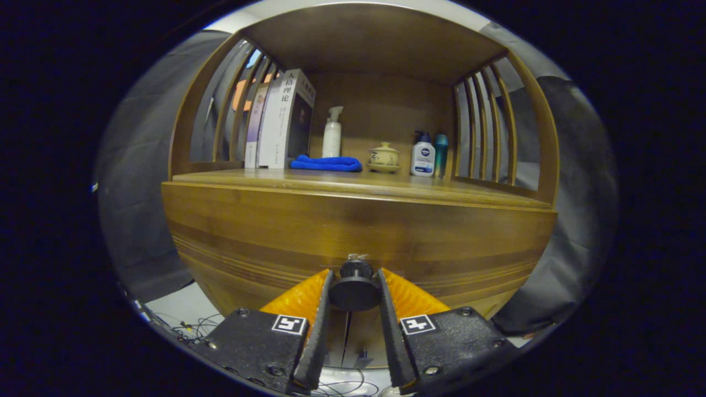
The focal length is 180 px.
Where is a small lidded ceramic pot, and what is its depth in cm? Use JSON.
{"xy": [384, 157], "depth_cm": 38.8}
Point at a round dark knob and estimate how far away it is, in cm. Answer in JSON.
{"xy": [355, 286], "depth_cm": 10.9}
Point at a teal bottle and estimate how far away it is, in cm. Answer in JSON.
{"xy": [440, 154], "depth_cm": 43.0}
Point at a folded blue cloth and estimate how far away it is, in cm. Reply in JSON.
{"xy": [326, 163], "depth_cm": 33.2}
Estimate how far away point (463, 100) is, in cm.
34.1
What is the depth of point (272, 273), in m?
0.15
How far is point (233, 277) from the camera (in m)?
0.15
